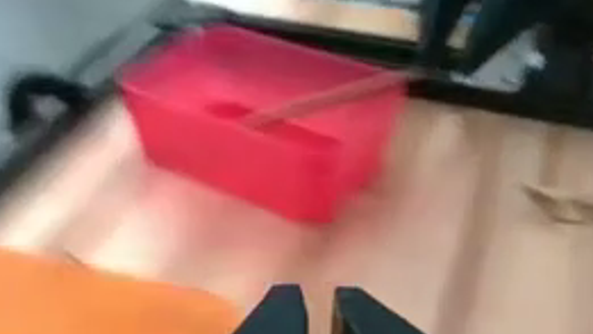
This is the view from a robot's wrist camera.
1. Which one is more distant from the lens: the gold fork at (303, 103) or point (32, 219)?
The gold fork at (303, 103).
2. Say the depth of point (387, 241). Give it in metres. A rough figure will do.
0.50m.
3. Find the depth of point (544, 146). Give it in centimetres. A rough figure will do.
60cm.
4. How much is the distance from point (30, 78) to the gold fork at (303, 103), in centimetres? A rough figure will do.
23cm.
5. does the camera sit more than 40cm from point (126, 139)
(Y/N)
Y.
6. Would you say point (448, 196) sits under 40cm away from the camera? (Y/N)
N.
